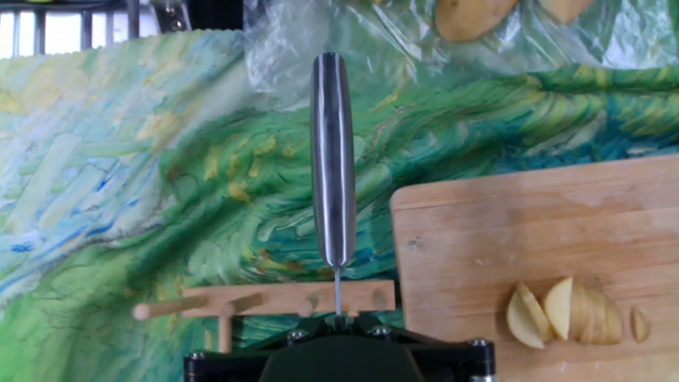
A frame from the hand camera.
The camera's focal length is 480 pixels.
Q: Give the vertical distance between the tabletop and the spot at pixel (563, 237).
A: Approximately 1.7 cm
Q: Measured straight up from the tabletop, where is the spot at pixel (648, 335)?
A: Approximately 1.5 cm
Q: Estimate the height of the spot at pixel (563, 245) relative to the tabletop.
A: Approximately 1.8 cm
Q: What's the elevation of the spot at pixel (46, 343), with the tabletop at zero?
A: Approximately 2.7 cm
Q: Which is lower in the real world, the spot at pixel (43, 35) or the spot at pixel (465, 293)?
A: The spot at pixel (43, 35)
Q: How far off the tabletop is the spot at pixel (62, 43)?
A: Approximately 0.0 cm
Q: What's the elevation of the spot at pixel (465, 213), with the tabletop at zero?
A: Approximately 1.5 cm
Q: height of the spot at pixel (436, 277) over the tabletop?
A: Approximately 1.8 cm
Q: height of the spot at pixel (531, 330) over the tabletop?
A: Approximately 2.5 cm
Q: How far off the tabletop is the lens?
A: Approximately 37.3 cm
